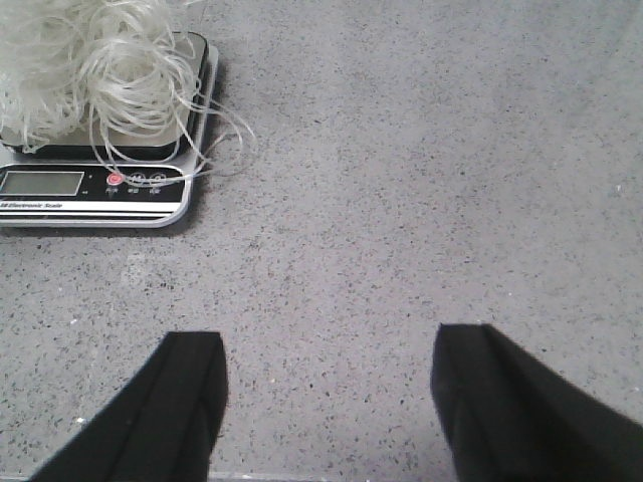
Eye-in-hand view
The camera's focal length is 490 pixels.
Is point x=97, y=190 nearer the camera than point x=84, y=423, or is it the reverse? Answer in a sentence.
Between point x=97, y=190 and point x=84, y=423, the one more in the foreground is point x=84, y=423.
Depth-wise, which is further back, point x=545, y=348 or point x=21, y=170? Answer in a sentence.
Seen from the camera, of point x=545, y=348 and point x=21, y=170 the further one is point x=21, y=170.
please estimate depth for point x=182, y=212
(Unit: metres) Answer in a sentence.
Seen from the camera, point x=182, y=212 lies at a depth of 0.333 meters.
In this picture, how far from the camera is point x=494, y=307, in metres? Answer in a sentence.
Seen from the camera, point x=494, y=307 lies at a depth of 0.313 meters.
